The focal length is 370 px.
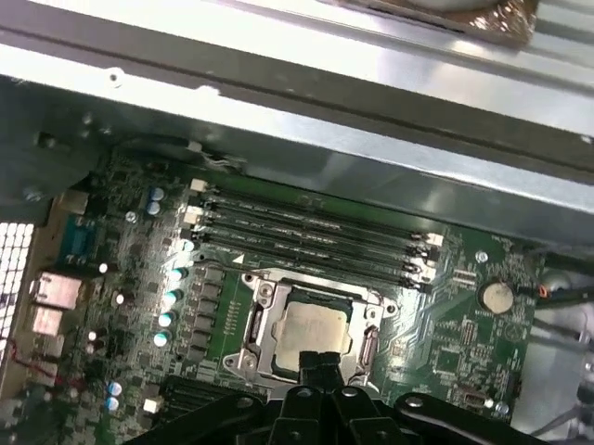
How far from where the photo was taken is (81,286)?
0.207 m

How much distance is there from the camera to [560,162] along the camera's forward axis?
9.1 centimetres

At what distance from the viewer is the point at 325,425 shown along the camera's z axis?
106mm

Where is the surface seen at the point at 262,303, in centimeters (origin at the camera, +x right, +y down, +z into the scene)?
(-2.1, 4.9, 23.4)

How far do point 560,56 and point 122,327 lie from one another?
36.5 centimetres

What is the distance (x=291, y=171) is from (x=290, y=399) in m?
0.125

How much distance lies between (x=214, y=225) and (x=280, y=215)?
42mm

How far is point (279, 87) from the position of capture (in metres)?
0.088

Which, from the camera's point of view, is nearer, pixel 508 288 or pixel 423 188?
pixel 423 188

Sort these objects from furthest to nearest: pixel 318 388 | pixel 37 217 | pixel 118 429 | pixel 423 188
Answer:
pixel 118 429
pixel 37 217
pixel 423 188
pixel 318 388

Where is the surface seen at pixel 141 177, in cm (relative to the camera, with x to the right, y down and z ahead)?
(-9.8, -3.1, 23.5)

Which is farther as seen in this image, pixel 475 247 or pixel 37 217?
pixel 475 247

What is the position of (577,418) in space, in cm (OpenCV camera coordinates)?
(19.8, 13.5, 25.5)

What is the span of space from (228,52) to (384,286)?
0.186 m

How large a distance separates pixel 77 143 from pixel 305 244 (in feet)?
0.448

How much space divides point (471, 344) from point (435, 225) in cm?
8.2

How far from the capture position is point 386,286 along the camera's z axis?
0.783 ft

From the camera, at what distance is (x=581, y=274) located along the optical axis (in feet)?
0.847

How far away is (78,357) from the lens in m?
0.229

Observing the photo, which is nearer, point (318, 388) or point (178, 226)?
point (318, 388)

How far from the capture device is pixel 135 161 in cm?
23.5

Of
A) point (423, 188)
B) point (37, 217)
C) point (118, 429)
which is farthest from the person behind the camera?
point (118, 429)

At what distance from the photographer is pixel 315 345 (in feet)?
0.752
